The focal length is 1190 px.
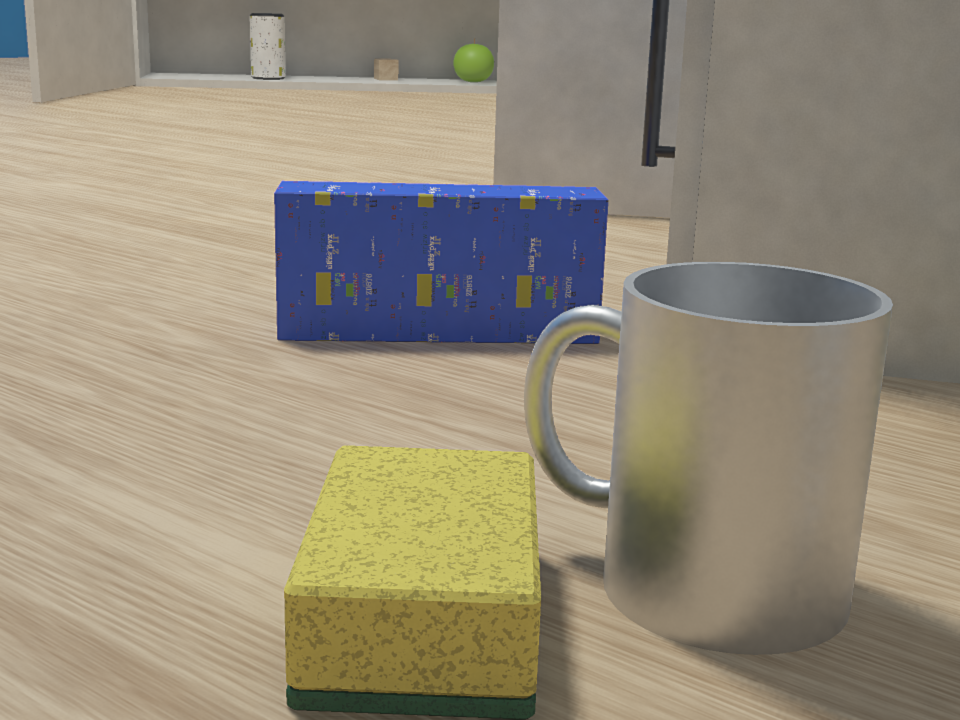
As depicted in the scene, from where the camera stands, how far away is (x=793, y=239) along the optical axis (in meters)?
0.624

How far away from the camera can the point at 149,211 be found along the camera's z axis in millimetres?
1019

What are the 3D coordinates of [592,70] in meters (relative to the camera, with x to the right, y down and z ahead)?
(0.097, -0.251, 1.027)

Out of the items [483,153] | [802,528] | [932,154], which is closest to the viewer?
[802,528]

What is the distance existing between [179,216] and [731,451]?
0.751 metres

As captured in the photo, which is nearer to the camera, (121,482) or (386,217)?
(121,482)

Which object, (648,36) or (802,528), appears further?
(648,36)

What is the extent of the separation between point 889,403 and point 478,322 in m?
0.222

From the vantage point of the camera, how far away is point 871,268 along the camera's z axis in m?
0.619

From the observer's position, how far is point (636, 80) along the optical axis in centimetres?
102.3

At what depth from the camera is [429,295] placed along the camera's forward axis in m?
0.658

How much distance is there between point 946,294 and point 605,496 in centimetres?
29.9

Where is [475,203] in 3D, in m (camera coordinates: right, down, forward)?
(-0.002, -0.085, 0.644)

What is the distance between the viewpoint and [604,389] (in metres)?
0.597

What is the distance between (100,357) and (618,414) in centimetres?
34.6

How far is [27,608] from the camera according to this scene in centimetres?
37.2

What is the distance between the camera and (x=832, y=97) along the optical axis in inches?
23.61
